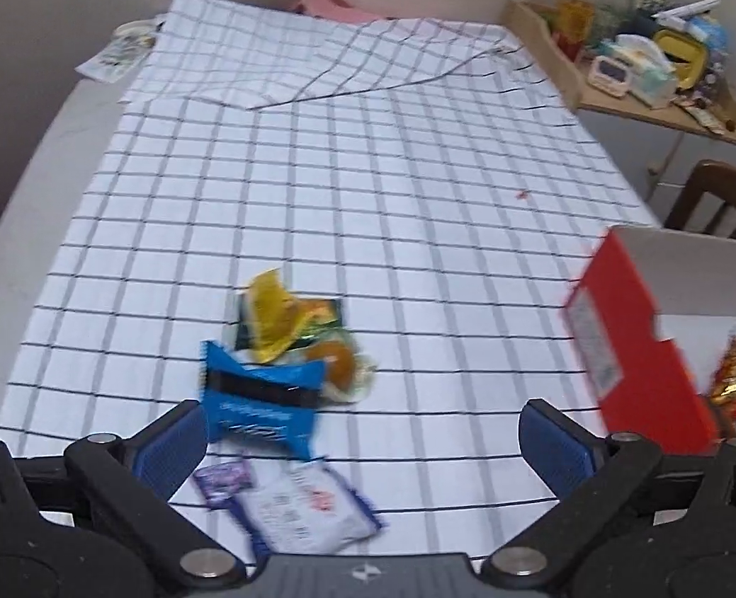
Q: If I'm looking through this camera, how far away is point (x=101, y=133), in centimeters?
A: 55.4 cm.
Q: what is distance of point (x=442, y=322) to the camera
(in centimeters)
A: 45.2 cm.
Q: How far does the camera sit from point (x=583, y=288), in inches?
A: 17.6 in.
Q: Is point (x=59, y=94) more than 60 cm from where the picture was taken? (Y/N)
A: Y.
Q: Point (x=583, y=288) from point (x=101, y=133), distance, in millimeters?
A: 554 mm.
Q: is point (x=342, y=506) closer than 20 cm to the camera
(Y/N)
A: N.
